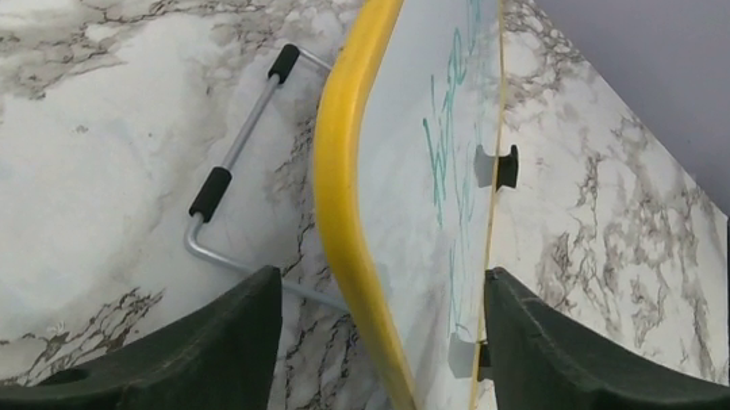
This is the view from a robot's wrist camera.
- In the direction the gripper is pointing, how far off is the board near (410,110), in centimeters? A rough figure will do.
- About 1 cm.
